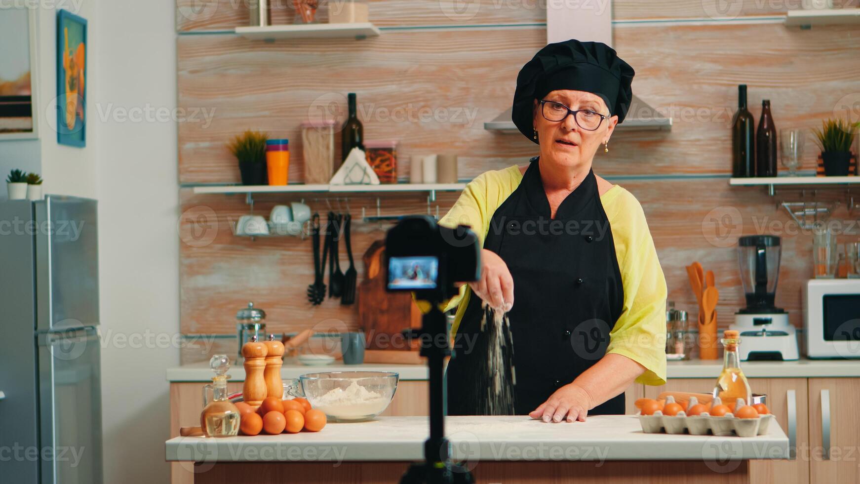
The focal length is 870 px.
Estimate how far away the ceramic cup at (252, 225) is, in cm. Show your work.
Endpoints: (235, 225), (268, 225)
Actual size ~ 13.6 cm
Apparent size = 268 - 235 = 33 px
Distance from the camera = focal length * actual size / apparent size = 870 * 13.6 / 33 = 358.5 cm
